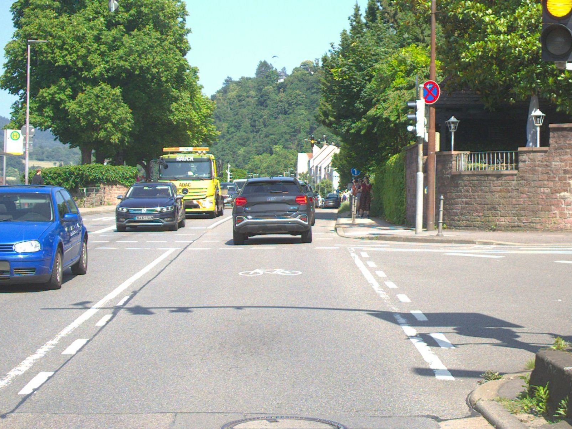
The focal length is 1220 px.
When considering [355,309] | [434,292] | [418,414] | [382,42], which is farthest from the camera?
[382,42]

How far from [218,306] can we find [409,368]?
192 inches

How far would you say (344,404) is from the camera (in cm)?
832

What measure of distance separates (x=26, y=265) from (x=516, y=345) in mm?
7708

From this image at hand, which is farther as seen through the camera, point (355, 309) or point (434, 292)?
point (434, 292)

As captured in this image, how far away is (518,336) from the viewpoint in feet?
38.2

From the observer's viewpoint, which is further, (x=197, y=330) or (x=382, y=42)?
(x=382, y=42)

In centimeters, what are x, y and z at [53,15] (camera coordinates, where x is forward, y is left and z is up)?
(7852, 1489, 1263)

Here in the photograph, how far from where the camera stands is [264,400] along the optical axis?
841cm

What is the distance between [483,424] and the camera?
7.72m

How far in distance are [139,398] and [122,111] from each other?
235 feet

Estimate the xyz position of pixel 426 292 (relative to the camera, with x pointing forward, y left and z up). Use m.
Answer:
(15.65, -1.79, -0.99)

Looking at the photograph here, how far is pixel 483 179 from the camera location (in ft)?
99.0

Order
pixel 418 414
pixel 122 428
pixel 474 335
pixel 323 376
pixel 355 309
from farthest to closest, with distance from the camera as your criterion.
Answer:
pixel 355 309, pixel 474 335, pixel 323 376, pixel 418 414, pixel 122 428

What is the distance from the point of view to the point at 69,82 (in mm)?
78711

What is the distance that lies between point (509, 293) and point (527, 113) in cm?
2098

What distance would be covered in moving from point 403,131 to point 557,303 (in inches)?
1303

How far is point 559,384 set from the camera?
7584mm

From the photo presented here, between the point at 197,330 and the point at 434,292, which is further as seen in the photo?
the point at 434,292

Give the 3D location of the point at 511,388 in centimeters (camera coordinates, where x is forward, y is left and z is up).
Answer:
(887, -163, -125)

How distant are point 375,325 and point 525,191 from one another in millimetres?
17560

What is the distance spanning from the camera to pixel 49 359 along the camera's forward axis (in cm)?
1022

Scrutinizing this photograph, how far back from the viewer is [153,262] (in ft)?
68.3
